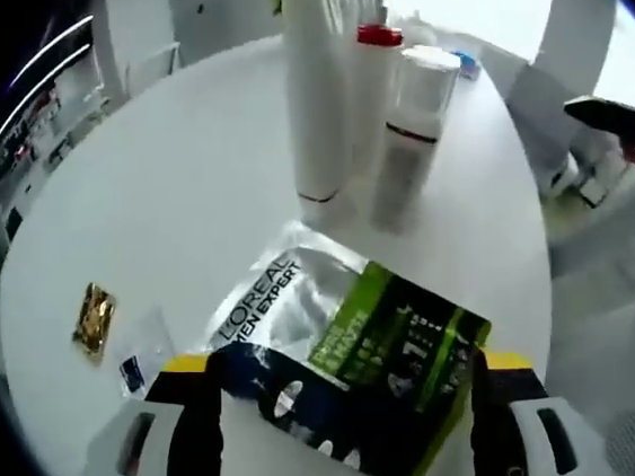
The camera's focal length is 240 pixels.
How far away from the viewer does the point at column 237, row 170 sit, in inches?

8.7 inches

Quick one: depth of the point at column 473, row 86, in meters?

0.453 meters

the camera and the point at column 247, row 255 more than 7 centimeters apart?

Yes

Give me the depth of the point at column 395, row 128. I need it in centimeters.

10.6 centimeters

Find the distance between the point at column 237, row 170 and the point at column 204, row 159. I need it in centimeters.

5.7 centimeters

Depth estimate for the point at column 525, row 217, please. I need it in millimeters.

179 millimeters

